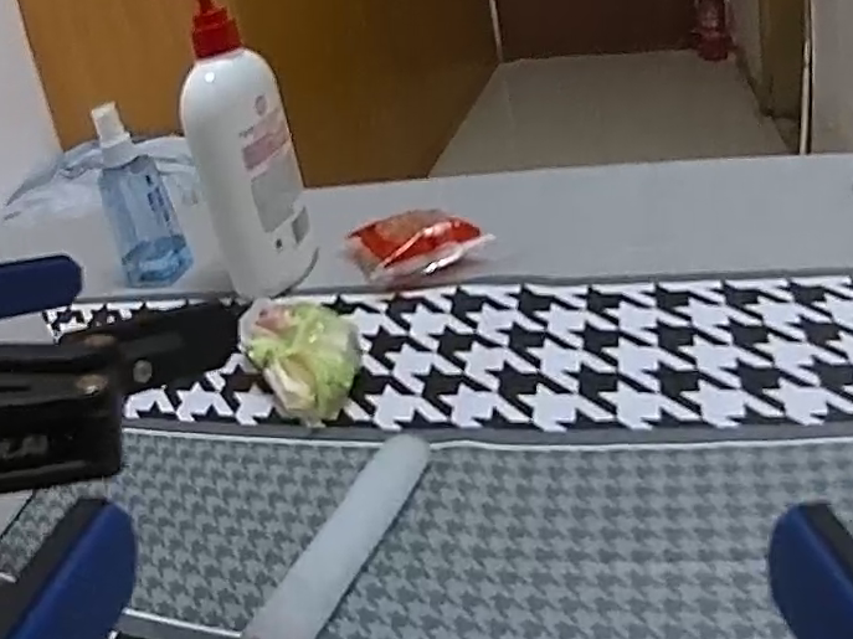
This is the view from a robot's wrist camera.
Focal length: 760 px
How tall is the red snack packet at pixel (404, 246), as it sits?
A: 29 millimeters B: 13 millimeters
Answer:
A
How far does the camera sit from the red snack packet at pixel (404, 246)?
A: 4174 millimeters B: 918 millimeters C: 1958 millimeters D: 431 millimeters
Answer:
D
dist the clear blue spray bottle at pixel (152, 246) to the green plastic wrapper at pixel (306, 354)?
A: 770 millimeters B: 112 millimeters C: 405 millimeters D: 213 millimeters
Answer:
D
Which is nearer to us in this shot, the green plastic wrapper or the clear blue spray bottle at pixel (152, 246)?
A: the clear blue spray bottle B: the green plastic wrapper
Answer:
B
